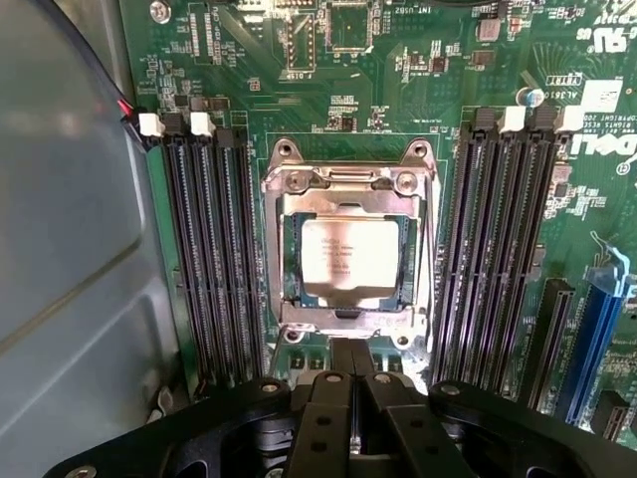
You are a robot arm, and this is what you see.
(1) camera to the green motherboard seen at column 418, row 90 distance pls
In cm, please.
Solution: Approximately 15.3 cm
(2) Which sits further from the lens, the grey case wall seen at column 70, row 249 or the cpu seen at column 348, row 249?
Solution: The cpu
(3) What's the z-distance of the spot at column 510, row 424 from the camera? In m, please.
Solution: Approximately 0.087 m
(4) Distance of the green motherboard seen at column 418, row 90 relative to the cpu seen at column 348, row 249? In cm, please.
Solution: Approximately 7.1 cm
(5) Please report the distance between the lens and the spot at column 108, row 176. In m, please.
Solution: Approximately 0.152 m
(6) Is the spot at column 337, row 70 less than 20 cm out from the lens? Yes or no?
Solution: Yes
